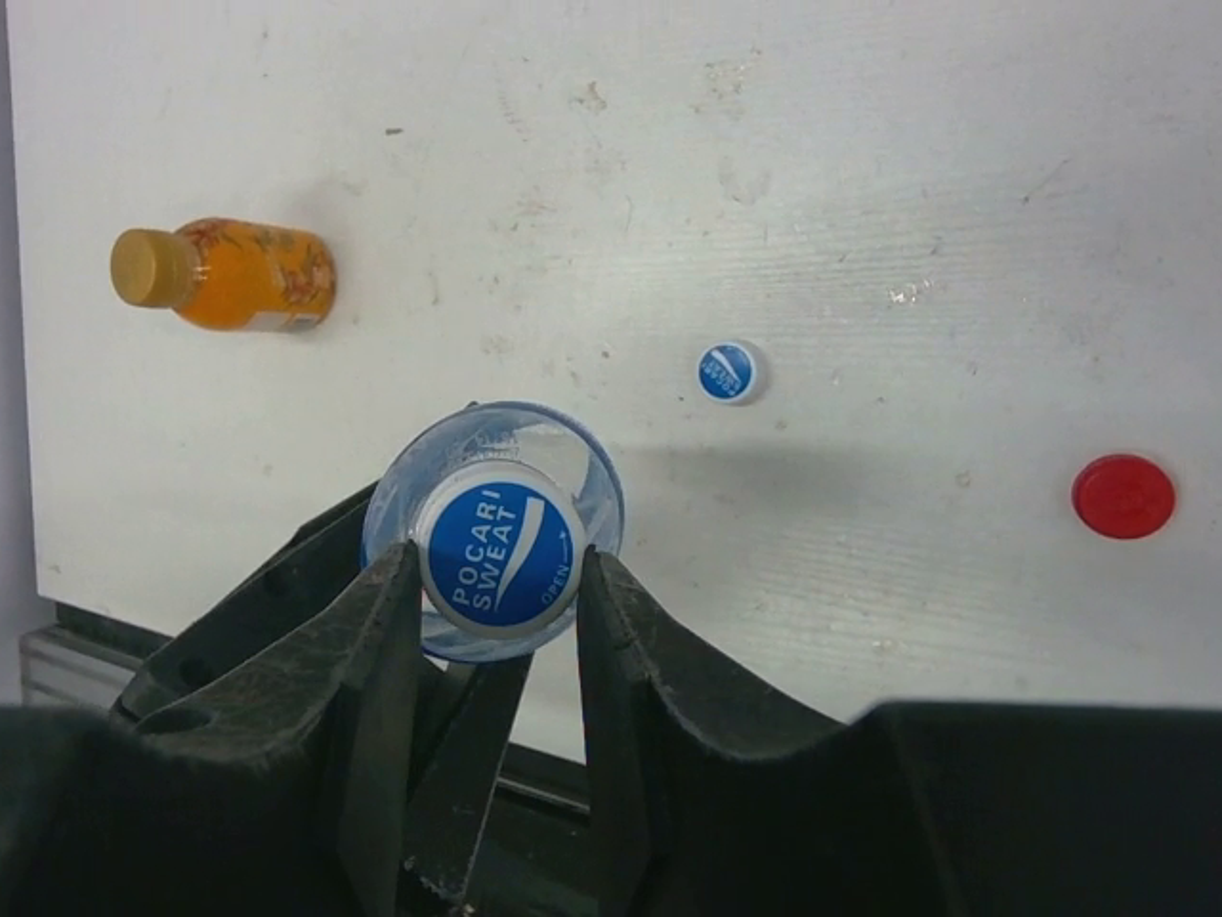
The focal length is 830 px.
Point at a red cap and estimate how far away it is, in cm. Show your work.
Position in the image: (1125, 497)
Edges: (1123, 455), (1123, 537)
Size in pixels = 537 − 455 = 82 px
True size ≈ 3.1 cm
Distance = focal length × true size ÷ size in pixels = 830 × 3.1 ÷ 82 = 31.4 cm
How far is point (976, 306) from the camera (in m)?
0.34
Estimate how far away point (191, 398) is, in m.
0.59
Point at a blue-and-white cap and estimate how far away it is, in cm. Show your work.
Position in the image: (495, 533)
Edges: (479, 461), (523, 635)
Size in pixels = √((523 − 479)² + (635 − 461)²) = 179 px
True size ≈ 3.0 cm
Distance = focal length × true size ÷ size in pixels = 830 × 3.0 ÷ 179 = 13.9 cm
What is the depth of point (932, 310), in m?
0.34
